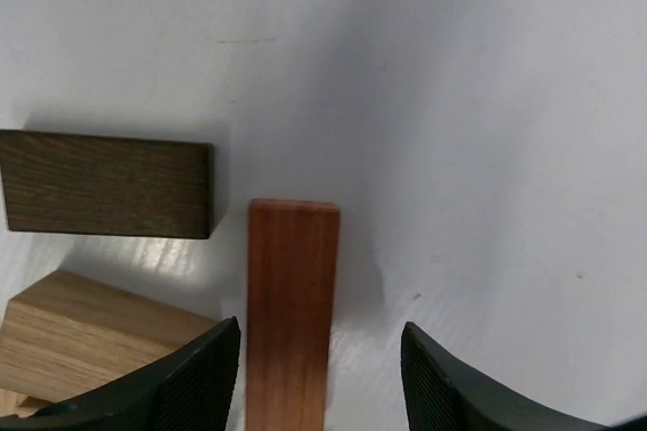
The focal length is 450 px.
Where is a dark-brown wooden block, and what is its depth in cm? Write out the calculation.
Location: (67, 183)
Endpoints: (2, 180), (211, 189)
Size in the image = sqrt((211 - 2)^2 + (189 - 180)^2) = 209 px
Physical size: about 6.0 cm
Depth = focal length * physical size / size in the image = 450 * 6.0 / 209 = 12.9 cm
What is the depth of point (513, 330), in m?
0.182
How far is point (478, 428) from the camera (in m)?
0.068
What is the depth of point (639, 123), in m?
0.162
